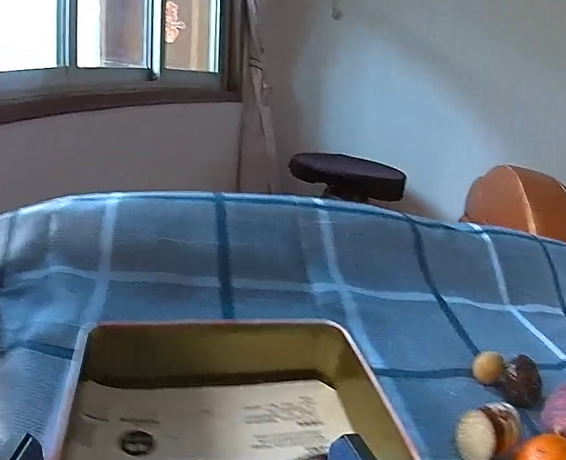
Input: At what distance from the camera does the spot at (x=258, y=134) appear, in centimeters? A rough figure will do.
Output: 252 cm
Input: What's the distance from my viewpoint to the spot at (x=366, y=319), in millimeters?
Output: 355 mm
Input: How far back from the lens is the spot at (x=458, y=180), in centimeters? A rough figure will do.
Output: 251 cm
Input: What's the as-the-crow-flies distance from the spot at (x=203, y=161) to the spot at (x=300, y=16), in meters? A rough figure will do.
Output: 1.18 m
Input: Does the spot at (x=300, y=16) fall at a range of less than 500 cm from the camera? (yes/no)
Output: yes
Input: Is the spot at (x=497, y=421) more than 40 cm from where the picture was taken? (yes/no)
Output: no
